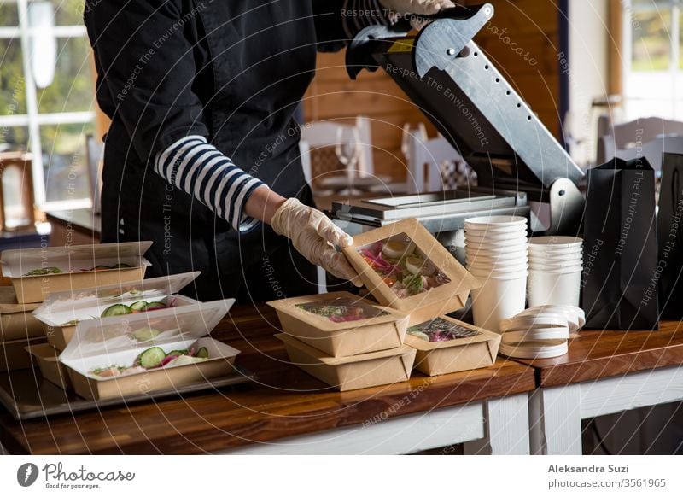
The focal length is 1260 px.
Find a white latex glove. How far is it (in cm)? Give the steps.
Location: (315, 237)
Edges: (280, 206), (362, 283)
Span in pixels = √((362 − 280)² + (283 − 206)²) = 112 px
True span ≈ 16.5 cm
Depth = focal length × true span / span in pixels = 1260 × 16.5 / 112 = 185.6 cm
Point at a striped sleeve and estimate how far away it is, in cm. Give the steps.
Location: (209, 178)
Edges: (167, 148), (258, 220)
Span in pixels = √((258 − 167)² + (220 − 148)²) = 116 px
True span ≈ 17.9 cm
Depth = focal length × true span / span in pixels = 1260 × 17.9 / 116 = 194.4 cm
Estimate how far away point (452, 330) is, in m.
1.75
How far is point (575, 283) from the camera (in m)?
1.89
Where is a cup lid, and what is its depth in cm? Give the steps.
Location: (534, 349)
Edges: (499, 350), (568, 347)
Span in pixels = √((568 − 499)² + (350 − 347)²) = 69 px
True span ≈ 9.7 cm
Depth = focal length × true span / span in pixels = 1260 × 9.7 / 69 = 177.1 cm
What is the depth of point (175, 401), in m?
1.65
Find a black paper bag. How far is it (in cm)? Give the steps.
Location: (620, 247)
Edges: (620, 329), (621, 160)
Span in pixels = √((621 − 620)² + (329 − 160)²) = 169 px
True span ≈ 25.4 cm
Depth = focal length × true span / span in pixels = 1260 × 25.4 / 169 = 189.4 cm
